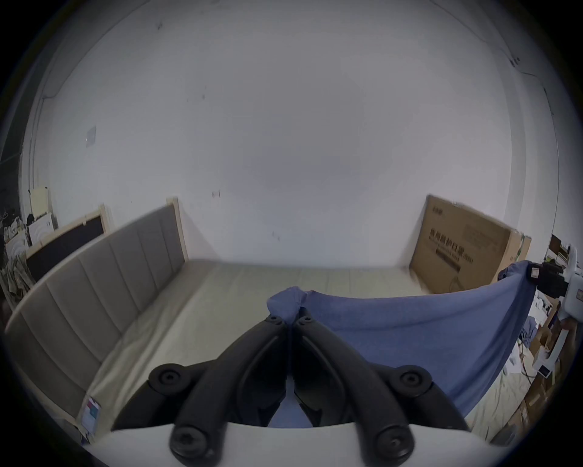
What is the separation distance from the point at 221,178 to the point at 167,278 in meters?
0.609

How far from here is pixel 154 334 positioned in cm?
44.2

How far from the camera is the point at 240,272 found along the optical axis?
897mm

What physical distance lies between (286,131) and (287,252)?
64.9 centimetres

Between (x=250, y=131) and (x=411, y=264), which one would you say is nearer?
(x=250, y=131)

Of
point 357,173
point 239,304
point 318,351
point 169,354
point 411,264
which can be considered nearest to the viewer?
point 318,351

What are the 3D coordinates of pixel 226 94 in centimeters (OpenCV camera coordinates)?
(-33.5, -71.8, 65.3)

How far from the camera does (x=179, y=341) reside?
452 millimetres

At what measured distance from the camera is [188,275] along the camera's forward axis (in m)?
0.823

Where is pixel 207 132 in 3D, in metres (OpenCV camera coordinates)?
(-0.440, -0.535, 0.732)

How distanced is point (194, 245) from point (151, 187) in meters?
0.478

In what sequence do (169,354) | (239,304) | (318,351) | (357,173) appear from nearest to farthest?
(318,351)
(169,354)
(239,304)
(357,173)

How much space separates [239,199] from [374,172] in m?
0.735

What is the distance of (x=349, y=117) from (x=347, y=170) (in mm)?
283

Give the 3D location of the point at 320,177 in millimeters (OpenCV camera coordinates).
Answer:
(143, -287, 829)

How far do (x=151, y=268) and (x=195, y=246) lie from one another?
1.210ft

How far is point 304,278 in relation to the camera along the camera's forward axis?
885 mm

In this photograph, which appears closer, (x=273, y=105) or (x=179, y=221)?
(x=273, y=105)

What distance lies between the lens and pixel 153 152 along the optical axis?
745 millimetres

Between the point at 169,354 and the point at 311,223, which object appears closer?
the point at 169,354

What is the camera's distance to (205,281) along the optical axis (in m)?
0.794

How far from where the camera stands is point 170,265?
78.4 centimetres

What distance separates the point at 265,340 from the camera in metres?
0.073
